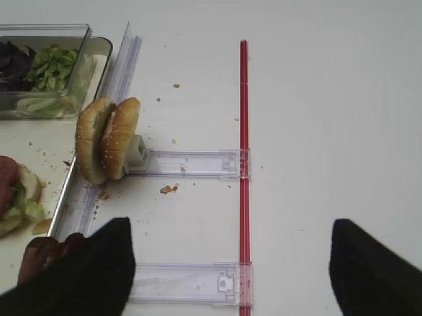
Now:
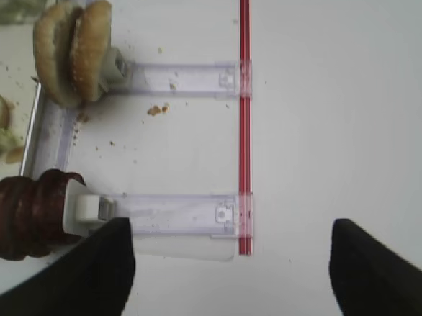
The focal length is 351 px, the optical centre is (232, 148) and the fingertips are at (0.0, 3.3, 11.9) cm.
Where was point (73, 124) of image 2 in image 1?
[95, 201]
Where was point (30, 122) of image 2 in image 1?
[61, 193]
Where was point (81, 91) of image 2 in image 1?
[108, 169]
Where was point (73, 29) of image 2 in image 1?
[107, 119]
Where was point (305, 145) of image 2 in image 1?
[298, 220]
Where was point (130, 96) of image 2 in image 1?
[146, 177]
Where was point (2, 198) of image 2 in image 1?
[35, 252]
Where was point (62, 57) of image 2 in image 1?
[97, 140]
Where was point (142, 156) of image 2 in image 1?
[153, 229]
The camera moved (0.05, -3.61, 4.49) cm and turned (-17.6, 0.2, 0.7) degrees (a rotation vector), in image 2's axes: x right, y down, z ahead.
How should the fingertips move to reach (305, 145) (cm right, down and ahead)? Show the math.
Same point in image 1: (298, 220)
Lens distortion: small
Without the rotation = (298, 220) rotated by (17.6, -0.2, -0.7) degrees = (296, 110)
Disparity in y = 110 - 145 = -35 px
Pixels from centre = 110 - 148 = -38 px
Depth = (focal length · move down - pixels from centre · move ahead) / disparity = (351 · (-3.61) - (-38) · 4.49) / (-35) = (-1267.11 - (-170.62)) / (-35) = -1096.49 / (-35) = 31.3 cm
Right of the camera = (x - centre x) · depth / focal length = (305 - 232) · 31.3 / 351 = 6.5 cm
Down from the camera = (y - centre y) · depth / focal length = (145 - 148) · 31.3 / 351 = -0.3 cm
From the fingertips = (right, down, depth) - fingertips = (6.5, -0.3, 31.3) - (0.0, 3.3, 11.9) = (6.5, -3.6, 19.4) cm
Between the fingers? no
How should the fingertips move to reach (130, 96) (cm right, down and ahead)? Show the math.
Same point in image 1: (146, 177)
Lens distortion: small
Without the rotation = (146, 177) rotated by (17.6, -0.2, -0.7) degrees = (142, 69)
Disparity in y = 69 - 96 = -27 px
Pixels from centre = 69 - 148 = -79 px
Depth = (focal length · move down - pixels from centre · move ahead) / disparity = (351 · (-3.61) - (-79) · 4.49) / (-27) = (-1267.11 - (-354.71)) / (-27) = -912.4 / (-27) = 33.8 cm
Right of the camera = (x - centre x) · depth / focal length = (130 - 232) · 33.8 / 351 = -9.8 cm
Down from the camera = (y - centre y) · depth / focal length = (96 - 148) · 33.8 / 351 = -5.0 cm
From the fingertips = (right, down, depth) - fingertips = (-9.8, -5.0, 33.8) - (0.0, 3.3, 11.9) = (-9.8, -8.3, 21.9) cm
Between the fingers? no
